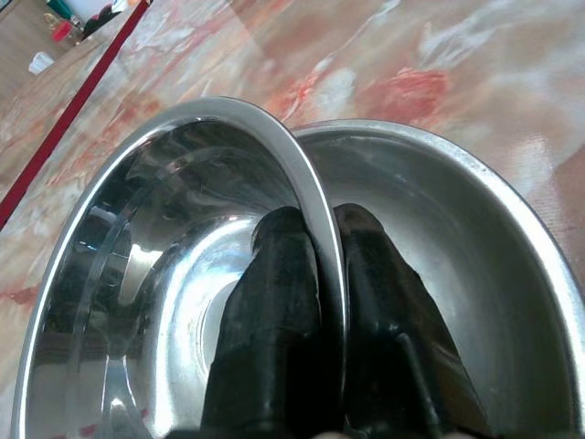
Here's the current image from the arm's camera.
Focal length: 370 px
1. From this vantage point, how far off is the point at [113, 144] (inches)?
About 15.7 in
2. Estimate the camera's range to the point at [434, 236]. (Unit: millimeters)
About 124 mm
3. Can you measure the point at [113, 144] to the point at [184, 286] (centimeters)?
About 30.4 cm
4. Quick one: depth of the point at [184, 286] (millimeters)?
About 158 mm
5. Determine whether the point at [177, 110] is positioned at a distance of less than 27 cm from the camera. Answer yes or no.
Yes
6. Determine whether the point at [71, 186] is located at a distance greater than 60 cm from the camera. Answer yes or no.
No
